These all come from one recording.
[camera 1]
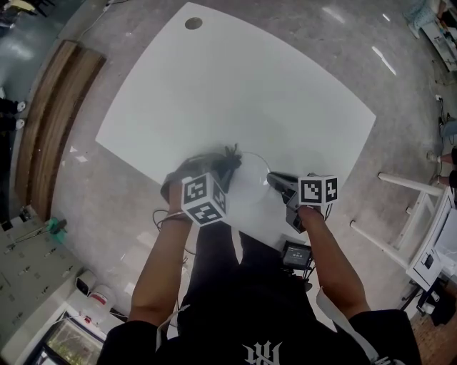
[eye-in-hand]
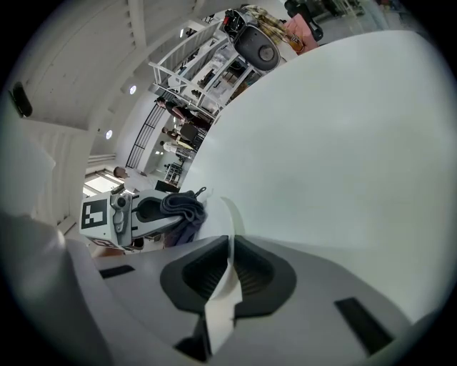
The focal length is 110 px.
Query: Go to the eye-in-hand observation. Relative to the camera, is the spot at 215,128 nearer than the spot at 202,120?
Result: yes
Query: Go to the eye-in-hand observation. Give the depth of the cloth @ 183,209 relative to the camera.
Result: 0.182 m
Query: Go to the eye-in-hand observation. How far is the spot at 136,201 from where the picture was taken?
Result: 0.176 m
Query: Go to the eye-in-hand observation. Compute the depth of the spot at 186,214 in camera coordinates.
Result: 0.186 m
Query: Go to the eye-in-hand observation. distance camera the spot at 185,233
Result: 0.194 m
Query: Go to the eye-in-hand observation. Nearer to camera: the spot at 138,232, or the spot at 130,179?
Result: the spot at 138,232
